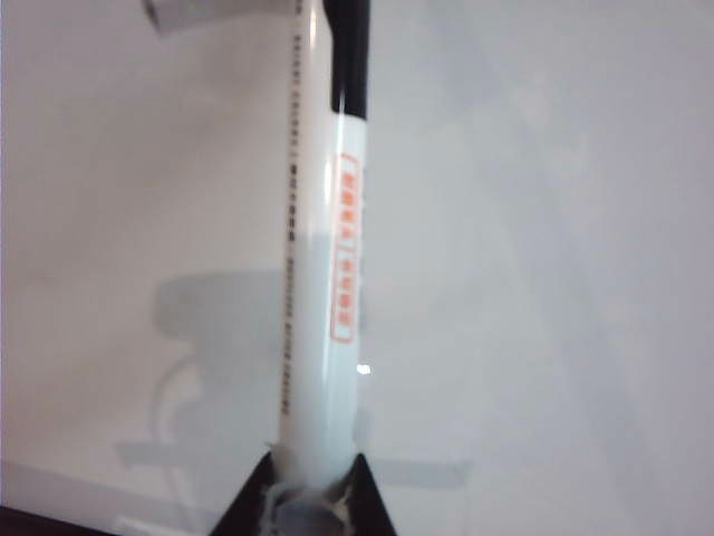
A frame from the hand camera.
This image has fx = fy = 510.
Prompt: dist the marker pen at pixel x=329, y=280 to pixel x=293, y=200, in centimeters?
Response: Somewhere around 1.5 cm.

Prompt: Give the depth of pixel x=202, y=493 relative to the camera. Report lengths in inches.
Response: Approximately 13.7 in.

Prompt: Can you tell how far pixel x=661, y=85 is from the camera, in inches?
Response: Pixel x=661, y=85 sits about 13.5 in away.

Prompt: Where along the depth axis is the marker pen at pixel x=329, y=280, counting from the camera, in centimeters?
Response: I'd estimate 8.7 cm.

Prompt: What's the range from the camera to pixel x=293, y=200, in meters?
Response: About 0.087 m from the camera.

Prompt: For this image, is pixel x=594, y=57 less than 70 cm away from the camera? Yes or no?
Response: yes

